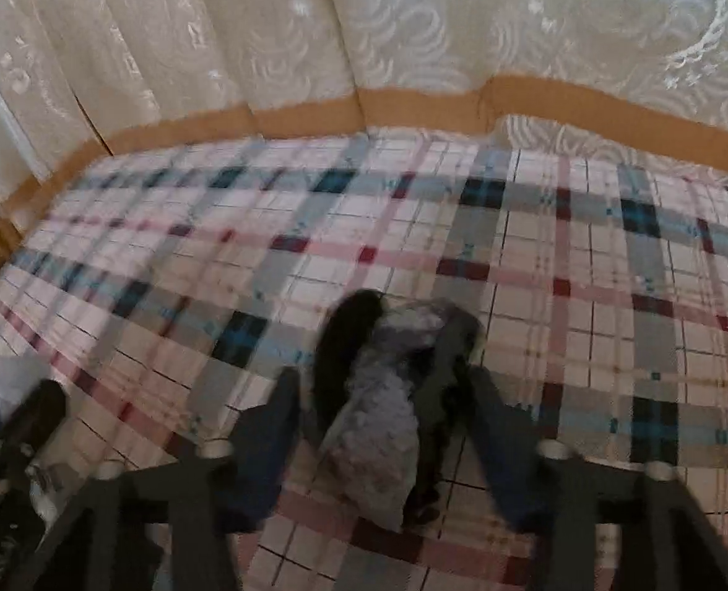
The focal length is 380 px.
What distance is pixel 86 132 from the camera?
1.060 ft

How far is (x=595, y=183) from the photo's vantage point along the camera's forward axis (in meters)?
0.172

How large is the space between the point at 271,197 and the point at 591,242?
0.176 metres

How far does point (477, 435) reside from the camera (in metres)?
0.087

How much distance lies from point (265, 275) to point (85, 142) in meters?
0.368

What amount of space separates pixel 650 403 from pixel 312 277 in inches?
5.90

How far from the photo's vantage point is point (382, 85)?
0.203 m

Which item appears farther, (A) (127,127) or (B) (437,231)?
(A) (127,127)

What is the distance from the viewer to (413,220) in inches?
7.07

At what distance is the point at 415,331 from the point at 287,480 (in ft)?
0.220

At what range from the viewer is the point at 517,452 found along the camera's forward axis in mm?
74

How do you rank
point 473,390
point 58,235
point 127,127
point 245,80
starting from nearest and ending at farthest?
point 473,390 → point 245,80 → point 58,235 → point 127,127

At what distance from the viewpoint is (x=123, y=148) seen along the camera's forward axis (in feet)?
1.083

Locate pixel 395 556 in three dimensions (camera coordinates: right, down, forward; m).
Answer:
(0.008, 0.080, 0.096)

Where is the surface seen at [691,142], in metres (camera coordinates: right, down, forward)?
(0.199, -0.091, 0.152)

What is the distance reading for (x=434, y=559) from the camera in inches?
3.67

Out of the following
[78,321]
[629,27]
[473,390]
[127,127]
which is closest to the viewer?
[473,390]

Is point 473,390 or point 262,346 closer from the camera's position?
point 473,390

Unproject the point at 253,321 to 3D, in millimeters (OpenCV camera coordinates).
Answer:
(-48, 12, 162)

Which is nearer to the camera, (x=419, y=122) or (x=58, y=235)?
(x=419, y=122)

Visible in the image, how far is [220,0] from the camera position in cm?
17.6

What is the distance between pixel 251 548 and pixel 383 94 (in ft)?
0.779

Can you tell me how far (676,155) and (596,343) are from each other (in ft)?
0.507
